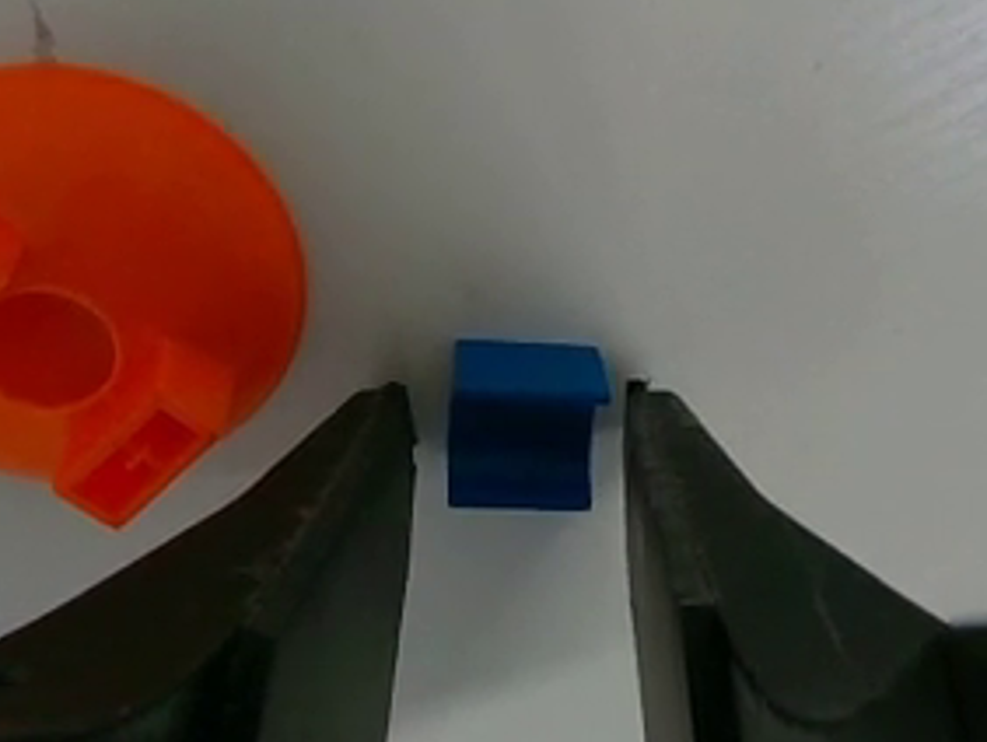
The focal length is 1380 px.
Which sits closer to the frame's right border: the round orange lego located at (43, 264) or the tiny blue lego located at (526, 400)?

the tiny blue lego

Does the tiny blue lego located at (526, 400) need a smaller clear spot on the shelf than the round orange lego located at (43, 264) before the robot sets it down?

yes

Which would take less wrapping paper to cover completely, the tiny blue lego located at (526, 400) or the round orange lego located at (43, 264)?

the tiny blue lego

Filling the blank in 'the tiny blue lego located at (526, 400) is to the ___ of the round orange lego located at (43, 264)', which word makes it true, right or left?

right

